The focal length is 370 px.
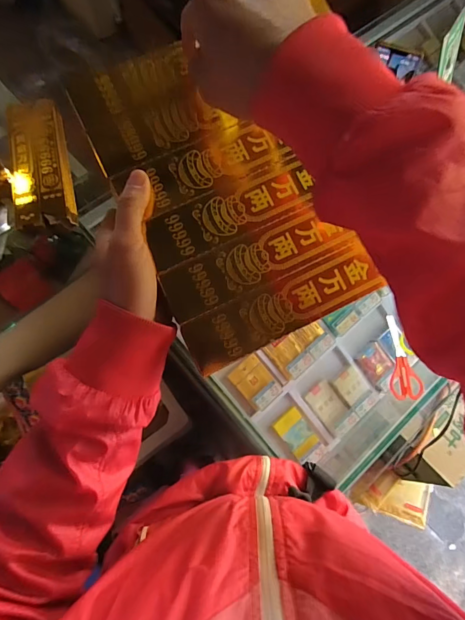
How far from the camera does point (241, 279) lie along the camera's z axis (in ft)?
0.928

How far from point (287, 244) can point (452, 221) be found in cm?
13.9

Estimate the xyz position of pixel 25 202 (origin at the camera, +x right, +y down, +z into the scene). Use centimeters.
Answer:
(-34.1, -17.7, 60.3)

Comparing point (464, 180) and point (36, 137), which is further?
point (36, 137)

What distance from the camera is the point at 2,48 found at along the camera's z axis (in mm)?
1883

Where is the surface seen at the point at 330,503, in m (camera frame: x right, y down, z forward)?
(0.113, 0.224, 0.423)

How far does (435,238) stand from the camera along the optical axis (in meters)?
0.163

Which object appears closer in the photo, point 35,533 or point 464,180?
point 464,180

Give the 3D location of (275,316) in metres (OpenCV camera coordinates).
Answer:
(0.033, 0.005, 0.283)

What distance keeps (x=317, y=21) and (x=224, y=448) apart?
1.167 m

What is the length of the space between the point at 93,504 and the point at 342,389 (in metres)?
0.537

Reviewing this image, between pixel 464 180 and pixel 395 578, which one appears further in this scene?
pixel 395 578

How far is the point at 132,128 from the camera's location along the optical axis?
0.288 metres

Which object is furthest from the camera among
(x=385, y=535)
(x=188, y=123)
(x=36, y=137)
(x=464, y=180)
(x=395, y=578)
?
(x=385, y=535)

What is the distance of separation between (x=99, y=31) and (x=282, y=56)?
2.142 m

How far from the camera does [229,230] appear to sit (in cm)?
28.7

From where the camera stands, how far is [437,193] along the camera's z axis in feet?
0.532

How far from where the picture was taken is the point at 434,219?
16.2 cm

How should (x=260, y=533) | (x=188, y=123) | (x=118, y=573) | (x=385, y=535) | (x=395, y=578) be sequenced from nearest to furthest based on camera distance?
(x=395, y=578)
(x=118, y=573)
(x=260, y=533)
(x=188, y=123)
(x=385, y=535)

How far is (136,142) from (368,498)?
92.1 cm

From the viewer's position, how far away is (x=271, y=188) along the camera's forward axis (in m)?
0.292

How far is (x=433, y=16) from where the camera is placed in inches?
32.46

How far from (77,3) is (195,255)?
6.858ft
